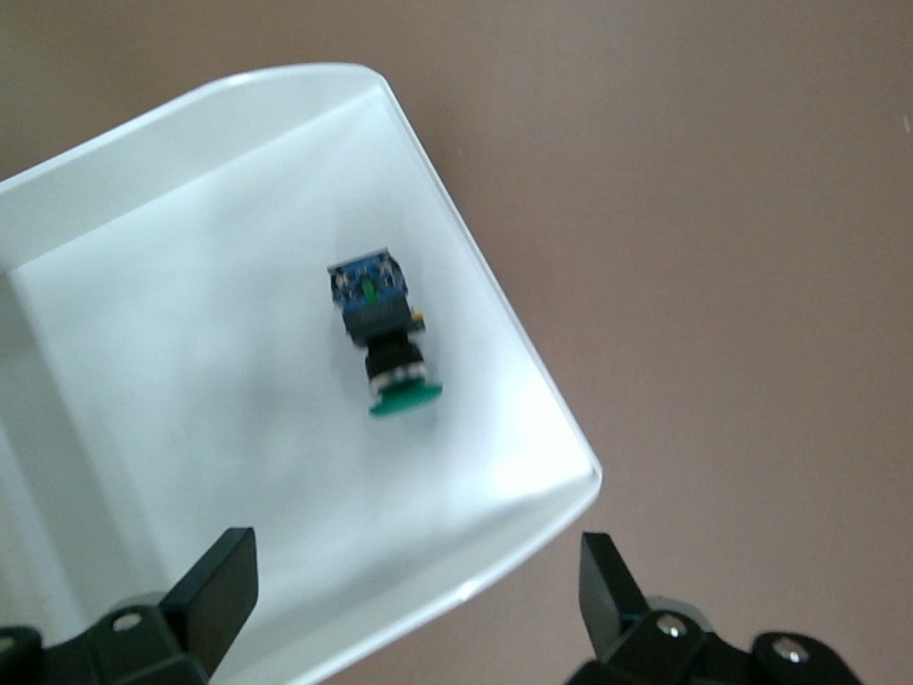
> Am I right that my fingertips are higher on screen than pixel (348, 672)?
yes
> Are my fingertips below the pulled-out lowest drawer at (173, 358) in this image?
yes
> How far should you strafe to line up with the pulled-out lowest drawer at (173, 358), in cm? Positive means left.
+15.5
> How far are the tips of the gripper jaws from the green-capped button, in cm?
14.4
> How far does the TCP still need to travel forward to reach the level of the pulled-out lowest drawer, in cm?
16.2
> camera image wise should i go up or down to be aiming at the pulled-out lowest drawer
up
